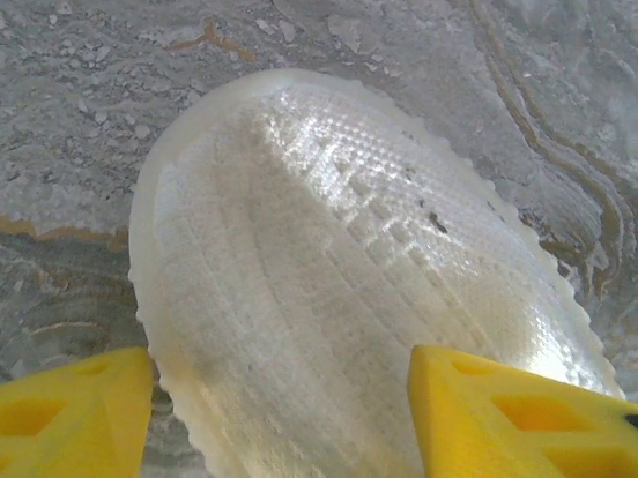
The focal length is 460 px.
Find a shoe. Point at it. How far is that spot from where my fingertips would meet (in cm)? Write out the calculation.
Where the fingertips would meet: at (280, 372), depth ≈ 9.3 cm
Shoe: at (316, 238), depth ≈ 8.8 cm
Forward = object depth − fingertip depth = 8.8 − 9.3 = -0.5 cm
Right of the fingertips ≈ 0.7 cm
Down from the fingertips ≈ -2.8 cm
Distance = √(forward² + right² + down²) = √((-0.5)² + 0.7² + (-2.8)²) = 2.9 cm
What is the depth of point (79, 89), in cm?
10.3
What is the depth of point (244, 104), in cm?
7.9
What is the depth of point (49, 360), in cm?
10.2
